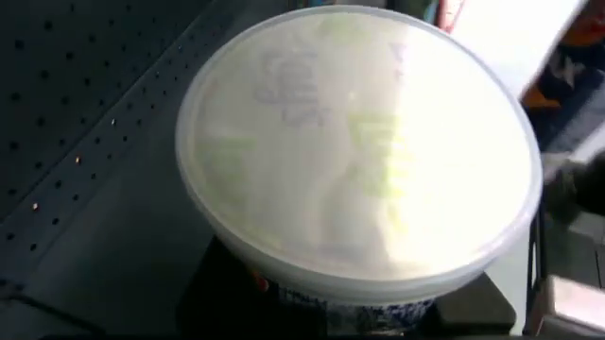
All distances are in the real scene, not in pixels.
straight-line distance pixel (154, 245) to pixel (95, 318)	66 millimeters.
shallower of pixel (156, 210) and pixel (570, 291)	Pixel (156, 210).
farther target (pixel (231, 26), pixel (29, 197))	Pixel (231, 26).
